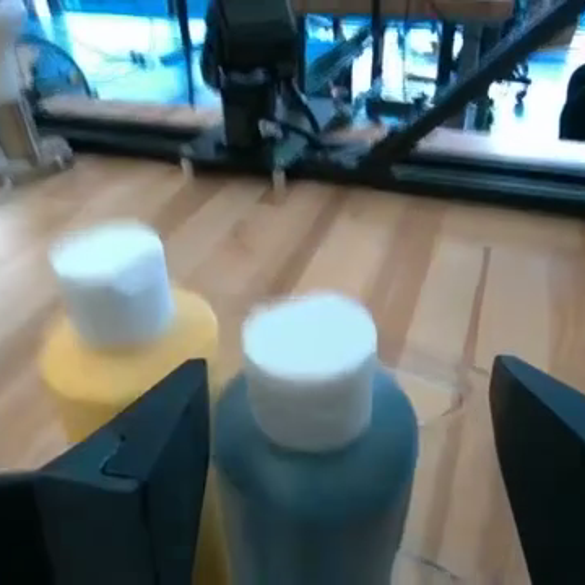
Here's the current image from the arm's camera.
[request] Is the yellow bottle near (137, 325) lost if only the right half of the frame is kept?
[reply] yes
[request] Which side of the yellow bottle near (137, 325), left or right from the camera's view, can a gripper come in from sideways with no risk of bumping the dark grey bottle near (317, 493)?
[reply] left
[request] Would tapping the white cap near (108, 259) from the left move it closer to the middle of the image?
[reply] yes
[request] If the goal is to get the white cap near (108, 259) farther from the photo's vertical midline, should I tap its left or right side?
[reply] right
